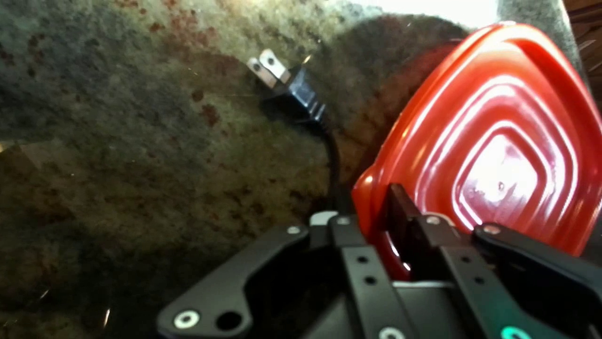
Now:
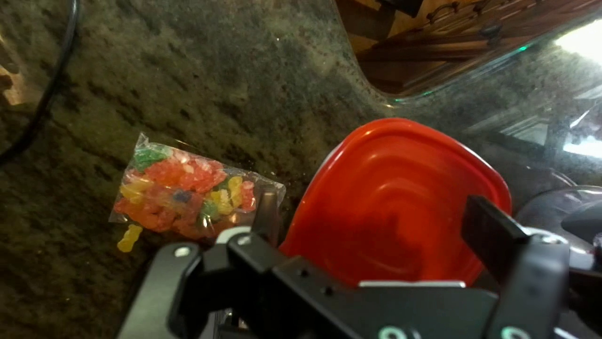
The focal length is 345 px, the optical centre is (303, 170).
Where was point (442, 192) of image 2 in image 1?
out of view
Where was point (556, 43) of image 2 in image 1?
out of view
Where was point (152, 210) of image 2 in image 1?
out of view
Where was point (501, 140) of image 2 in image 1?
out of view
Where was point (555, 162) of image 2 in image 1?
out of view
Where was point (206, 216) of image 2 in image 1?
out of view
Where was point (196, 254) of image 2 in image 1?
on the gripper
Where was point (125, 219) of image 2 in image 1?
out of view
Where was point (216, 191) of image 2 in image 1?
out of view
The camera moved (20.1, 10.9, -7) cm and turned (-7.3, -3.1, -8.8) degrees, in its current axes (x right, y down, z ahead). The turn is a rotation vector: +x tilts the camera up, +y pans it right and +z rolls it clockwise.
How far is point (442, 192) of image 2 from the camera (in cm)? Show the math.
Match in image 1: out of view, so can't triangulate
Estimated depth ≈ 25.5 cm
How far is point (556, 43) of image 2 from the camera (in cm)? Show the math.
Match in image 1: out of view, so can't triangulate
Estimated depth ≈ 32.8 cm
